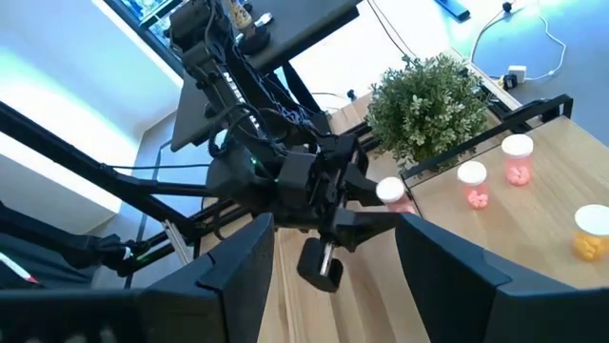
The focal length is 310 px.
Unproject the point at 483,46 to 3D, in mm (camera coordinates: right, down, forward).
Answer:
(1035, -747, 1822)

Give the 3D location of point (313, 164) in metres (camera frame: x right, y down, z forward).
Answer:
(0.004, -0.008, 0.329)

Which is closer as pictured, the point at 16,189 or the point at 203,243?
the point at 203,243

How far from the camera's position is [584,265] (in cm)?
27.2

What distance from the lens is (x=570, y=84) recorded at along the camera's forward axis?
4.661ft

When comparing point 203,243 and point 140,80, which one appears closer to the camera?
point 203,243

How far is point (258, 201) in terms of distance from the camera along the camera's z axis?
1.185ft

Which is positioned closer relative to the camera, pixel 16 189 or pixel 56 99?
pixel 16 189

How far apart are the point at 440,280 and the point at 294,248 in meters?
0.568

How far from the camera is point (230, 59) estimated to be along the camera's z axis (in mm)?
500

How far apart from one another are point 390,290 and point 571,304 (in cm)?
48.4

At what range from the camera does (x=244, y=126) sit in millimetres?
390

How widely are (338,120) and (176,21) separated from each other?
0.440 metres

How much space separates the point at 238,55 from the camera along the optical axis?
510 millimetres

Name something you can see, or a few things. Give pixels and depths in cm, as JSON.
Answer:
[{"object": "orange bottle", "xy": [589, 232], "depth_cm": 23.7}]

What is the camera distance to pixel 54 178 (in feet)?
8.001

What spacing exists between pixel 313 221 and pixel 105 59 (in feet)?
11.999

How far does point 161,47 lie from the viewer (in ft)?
10.927
